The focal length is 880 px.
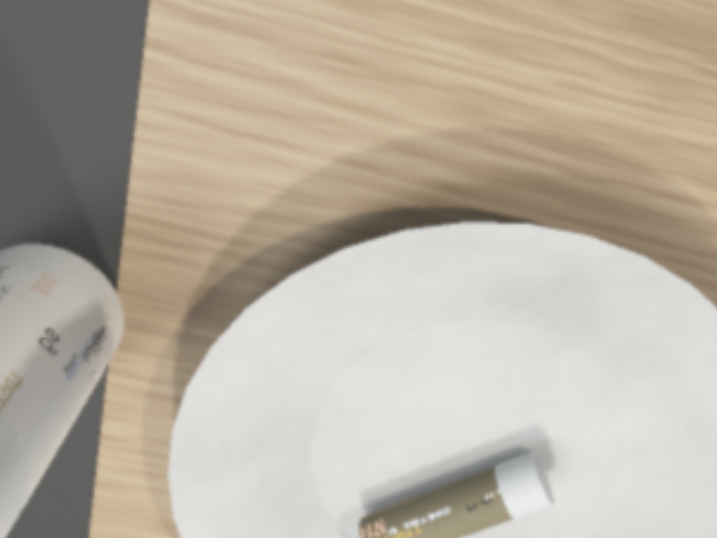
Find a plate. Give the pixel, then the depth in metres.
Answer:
(451, 402), 0.289 metres

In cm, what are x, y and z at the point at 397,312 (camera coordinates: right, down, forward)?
(1.2, 1.3, 27.0)

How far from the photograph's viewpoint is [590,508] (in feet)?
1.002

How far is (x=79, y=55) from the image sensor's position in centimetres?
25.2

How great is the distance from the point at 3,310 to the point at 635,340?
0.593 feet

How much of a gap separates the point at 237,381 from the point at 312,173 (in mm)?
67

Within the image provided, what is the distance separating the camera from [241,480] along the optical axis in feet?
0.970

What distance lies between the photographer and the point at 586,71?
24.1 cm

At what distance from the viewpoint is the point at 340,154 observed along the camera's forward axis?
0.257 metres

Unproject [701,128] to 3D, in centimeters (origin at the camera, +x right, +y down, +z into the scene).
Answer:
(9.8, -4.0, 24.6)

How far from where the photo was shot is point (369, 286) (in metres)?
0.258

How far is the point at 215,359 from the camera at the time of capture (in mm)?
263

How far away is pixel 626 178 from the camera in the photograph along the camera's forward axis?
0.254 metres

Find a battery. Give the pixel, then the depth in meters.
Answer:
[456, 510], 0.288 meters
